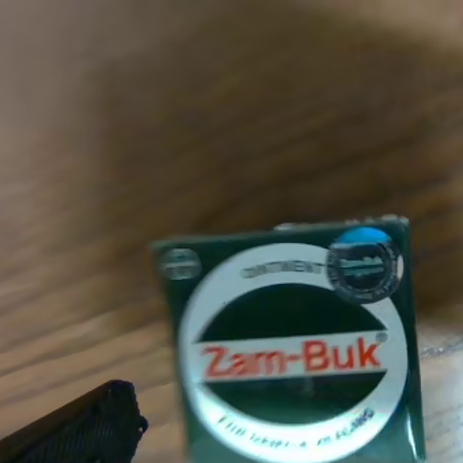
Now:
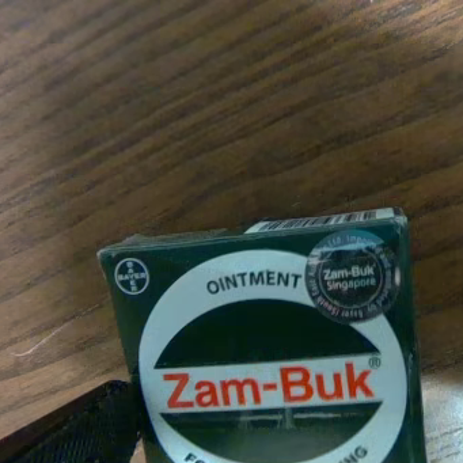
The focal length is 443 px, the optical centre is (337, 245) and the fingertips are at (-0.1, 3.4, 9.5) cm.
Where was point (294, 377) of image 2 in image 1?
[314, 350]
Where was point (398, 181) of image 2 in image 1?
[399, 192]
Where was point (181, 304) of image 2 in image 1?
[220, 287]
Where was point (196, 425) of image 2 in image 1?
[229, 391]
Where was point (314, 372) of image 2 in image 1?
[331, 346]
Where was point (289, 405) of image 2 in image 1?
[309, 373]
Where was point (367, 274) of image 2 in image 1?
[376, 264]
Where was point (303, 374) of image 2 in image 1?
[322, 347]
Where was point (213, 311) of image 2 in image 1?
[249, 293]
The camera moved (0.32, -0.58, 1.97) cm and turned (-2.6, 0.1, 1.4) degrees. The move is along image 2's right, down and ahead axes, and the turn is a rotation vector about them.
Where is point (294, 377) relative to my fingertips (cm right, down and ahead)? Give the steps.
In image 1: (314, 350)
Lens distortion: small
Corrected for the turn = (314, 350) rotated by (2.6, -0.1, -1.4) degrees = (316, 330)
Shift in y = 330 - 377 = -47 px
Pixels from centre = 330 - 245 = 85 px
Depth = (focal length · move down - pixels from centre · move ahead) / shift = (443 · (-0.58) - 85 · 1.97) / (-47) = (-256.94 - 167.45) / (-47) = -424.39 / (-47) = 9.0 cm
Right of the camera = (x - centre x) · depth / focal length = (294 - 337) · 9.0 / 443 = -0.9 cm
Down from the camera = (y - centre y) · depth / focal length = (377 - 245) · 9.0 / 443 = 2.7 cm
Offset = (right, down, depth) - fingertips = (-0.9, 2.7, 9.0) - (-0.1, 3.4, 9.5) = (-0.8, -0.7, -0.5) cm
Would the fingertips close on that exact spot? yes
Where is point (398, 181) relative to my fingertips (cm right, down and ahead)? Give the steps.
In image 1: (399, 192)
Lens distortion: small
Corrected for the turn = (399, 192) rotated by (2.6, -0.1, -1.4) degrees = (397, 170)
Shift in y = 170 - 181 = -11 px
Pixels from centre = 170 - 245 = -75 px
Depth = (focal length · move down - pixels from centre · move ahead) / shift = (443 · (-0.58) - (-75) · 1.97) / (-11) = (-256.94 - (-147.75)) / (-11) = -109.19 / (-11) = 9.9 cm
Right of the camera = (x - centre x) · depth / focal length = (398 - 337) · 9.9 / 443 = 1.4 cm
Down from the camera = (y - centre y) · depth / focal length = (181 - 245) · 9.9 / 443 = -1.4 cm
Offset = (right, down, depth) - fingertips = (1.4, -1.4, 9.9) - (-0.1, 3.4, 9.5) = (1.5, -4.8, 0.4) cm
Would the fingertips close on that exact spot? no
